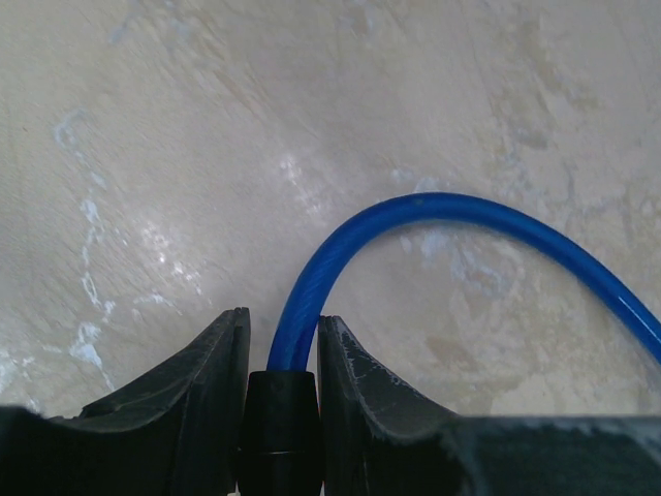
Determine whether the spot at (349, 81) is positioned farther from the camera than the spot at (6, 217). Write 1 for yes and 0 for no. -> 1
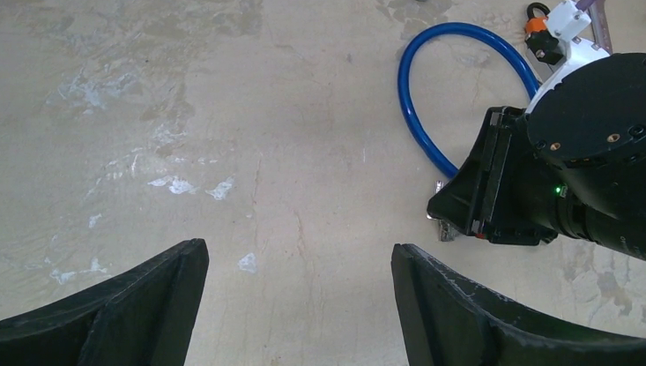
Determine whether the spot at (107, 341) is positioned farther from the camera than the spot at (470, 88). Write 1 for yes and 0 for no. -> 0
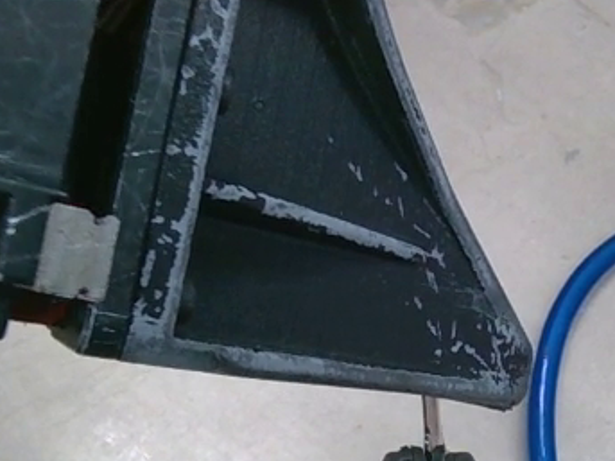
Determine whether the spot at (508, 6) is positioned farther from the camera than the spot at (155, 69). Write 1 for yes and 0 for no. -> 1
